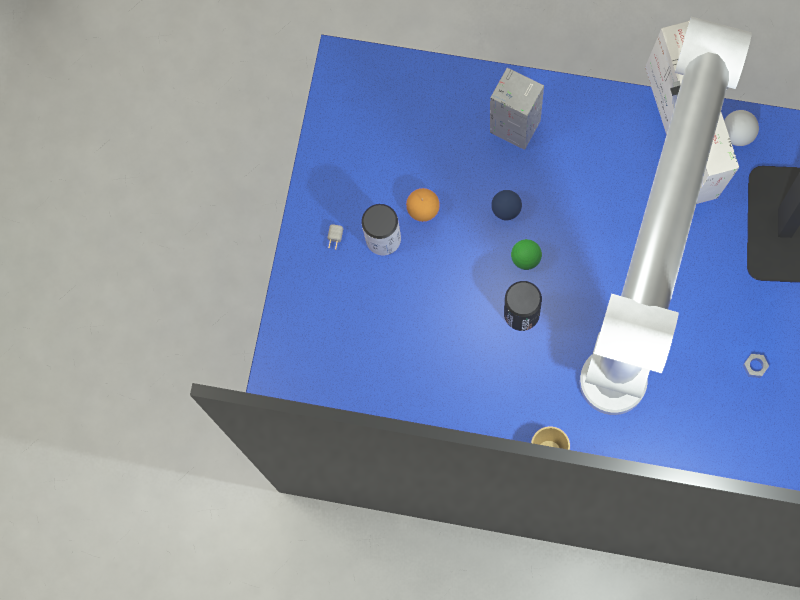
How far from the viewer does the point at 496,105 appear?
3.043 m

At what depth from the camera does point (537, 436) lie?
2.997 m

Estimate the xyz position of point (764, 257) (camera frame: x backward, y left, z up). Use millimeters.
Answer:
(-3113, -669, 78)

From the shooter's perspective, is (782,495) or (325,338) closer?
(782,495)

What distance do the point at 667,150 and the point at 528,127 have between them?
55.1cm

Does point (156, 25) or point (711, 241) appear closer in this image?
point (711, 241)

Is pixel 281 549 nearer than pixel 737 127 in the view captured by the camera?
No

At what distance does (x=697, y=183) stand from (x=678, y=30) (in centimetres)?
50.1

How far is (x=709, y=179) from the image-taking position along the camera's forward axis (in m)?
2.930

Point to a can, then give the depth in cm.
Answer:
(522, 305), 299.8 cm

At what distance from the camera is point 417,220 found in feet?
10.313

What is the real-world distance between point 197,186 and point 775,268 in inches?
59.01

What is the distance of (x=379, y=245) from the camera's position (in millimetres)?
3087

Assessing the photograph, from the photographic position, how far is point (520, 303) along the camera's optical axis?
2999 millimetres

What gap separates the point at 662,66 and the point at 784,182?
34.0cm

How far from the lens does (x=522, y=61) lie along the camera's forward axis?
159.74 inches

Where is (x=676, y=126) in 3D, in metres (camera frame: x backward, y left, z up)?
(-2.596, -0.423, 0.266)

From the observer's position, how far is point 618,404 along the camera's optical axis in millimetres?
3036
